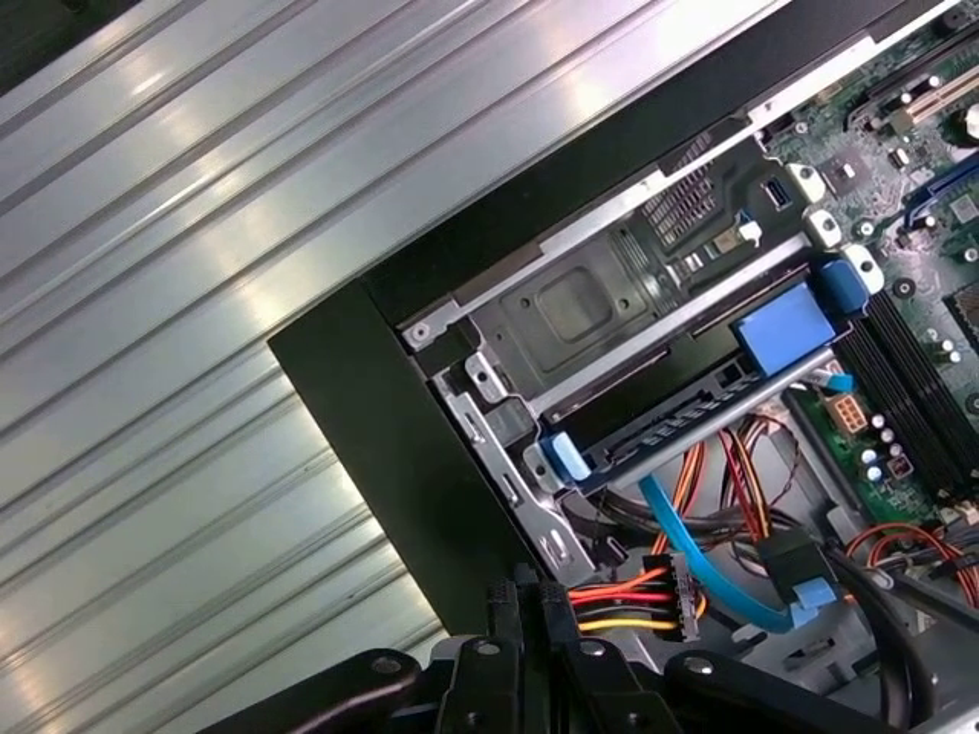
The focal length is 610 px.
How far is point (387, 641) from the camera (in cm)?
36.4
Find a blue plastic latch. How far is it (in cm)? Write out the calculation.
Pixel: (559, 447)
Edges: (550, 435), (581, 481)
Span in the image = sqrt((581 - 550)^2 + (481 - 435)^2) = 55 px
Physical span: about 1.8 cm
Distance from the camera = focal length * physical span / span in the image = 610 * 1.8 / 55 = 20.0 cm
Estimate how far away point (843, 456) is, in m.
0.336
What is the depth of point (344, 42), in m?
0.364
